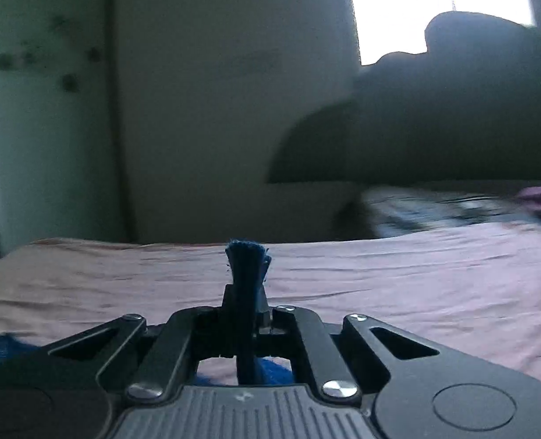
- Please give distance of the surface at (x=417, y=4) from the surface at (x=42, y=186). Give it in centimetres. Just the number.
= 178
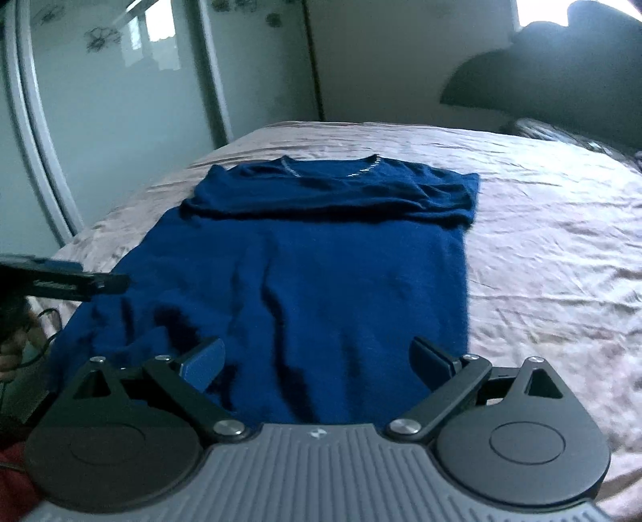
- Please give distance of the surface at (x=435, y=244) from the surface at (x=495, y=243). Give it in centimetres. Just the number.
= 7
